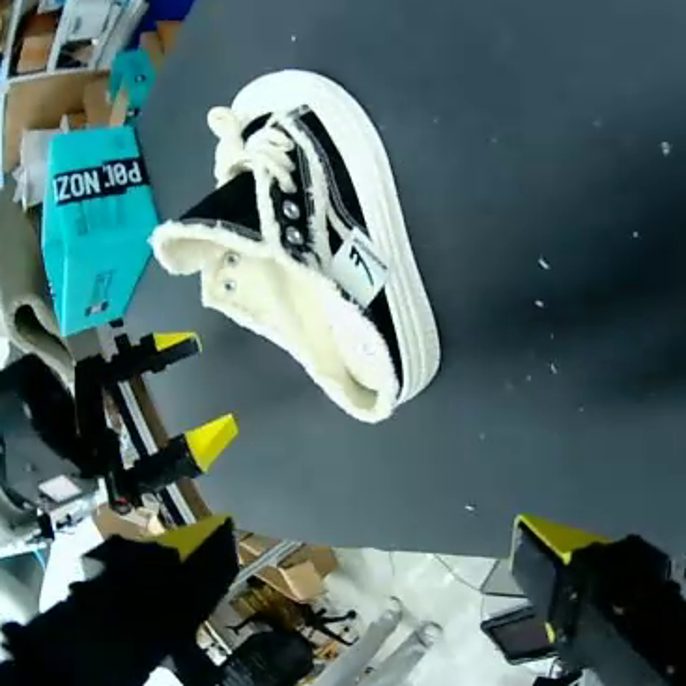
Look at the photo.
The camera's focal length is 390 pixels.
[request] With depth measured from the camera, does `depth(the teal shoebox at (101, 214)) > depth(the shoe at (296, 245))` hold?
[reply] yes
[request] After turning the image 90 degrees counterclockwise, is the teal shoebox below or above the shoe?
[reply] below
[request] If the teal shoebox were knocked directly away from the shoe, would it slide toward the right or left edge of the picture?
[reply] left
